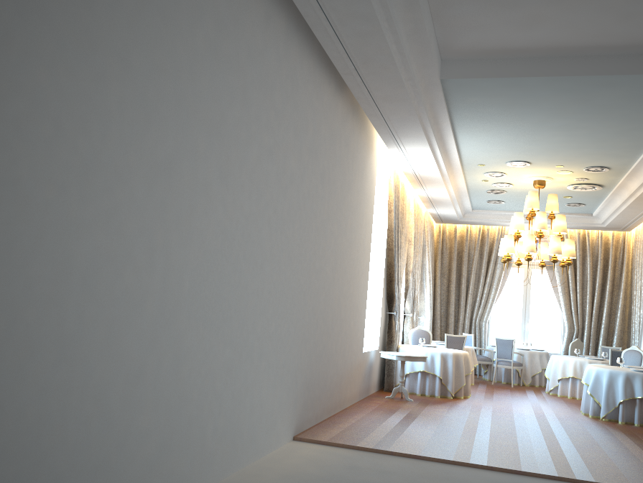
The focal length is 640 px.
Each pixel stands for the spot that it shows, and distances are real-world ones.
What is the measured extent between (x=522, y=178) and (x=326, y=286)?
6493mm

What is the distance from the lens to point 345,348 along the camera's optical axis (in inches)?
358

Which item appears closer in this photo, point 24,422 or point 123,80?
point 24,422

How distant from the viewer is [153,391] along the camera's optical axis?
4049 mm

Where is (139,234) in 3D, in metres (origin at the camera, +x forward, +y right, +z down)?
(3.79, -1.09, -0.04)

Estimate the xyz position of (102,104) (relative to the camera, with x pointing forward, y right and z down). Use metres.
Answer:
(3.38, -1.17, -0.73)

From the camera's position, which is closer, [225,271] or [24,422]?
[24,422]

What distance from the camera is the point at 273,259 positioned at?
6054mm

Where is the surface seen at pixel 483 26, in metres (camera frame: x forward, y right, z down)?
(6.88, 1.74, -2.31)

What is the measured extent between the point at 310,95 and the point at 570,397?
9707 millimetres

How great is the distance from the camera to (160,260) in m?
4.05

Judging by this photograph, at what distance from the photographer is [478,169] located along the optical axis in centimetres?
1236

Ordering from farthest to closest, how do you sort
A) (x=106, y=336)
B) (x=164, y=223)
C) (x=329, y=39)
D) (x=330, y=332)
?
1. (x=330, y=332)
2. (x=329, y=39)
3. (x=164, y=223)
4. (x=106, y=336)

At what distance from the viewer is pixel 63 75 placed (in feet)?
10.1

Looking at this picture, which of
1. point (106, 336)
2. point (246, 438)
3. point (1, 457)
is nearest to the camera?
point (1, 457)

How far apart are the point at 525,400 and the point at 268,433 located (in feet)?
25.0

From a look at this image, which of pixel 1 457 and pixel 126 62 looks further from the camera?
pixel 126 62

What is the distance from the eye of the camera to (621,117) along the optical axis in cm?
870

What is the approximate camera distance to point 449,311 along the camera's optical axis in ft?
57.5

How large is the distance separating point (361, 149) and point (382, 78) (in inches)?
88.8

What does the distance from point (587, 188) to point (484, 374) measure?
5.50m

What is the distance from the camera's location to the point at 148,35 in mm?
3778

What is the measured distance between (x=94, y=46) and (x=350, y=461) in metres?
4.56
